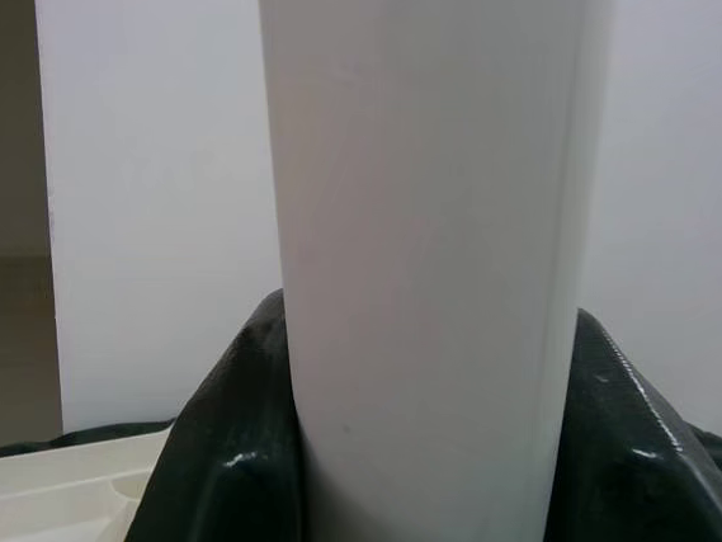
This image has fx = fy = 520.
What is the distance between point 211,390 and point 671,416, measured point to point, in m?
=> 0.053
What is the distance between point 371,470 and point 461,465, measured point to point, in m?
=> 0.010
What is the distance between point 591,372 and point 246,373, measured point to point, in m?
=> 0.042
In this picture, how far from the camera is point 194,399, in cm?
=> 6.2
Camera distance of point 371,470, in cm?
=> 5.7
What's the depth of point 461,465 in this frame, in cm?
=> 5.6
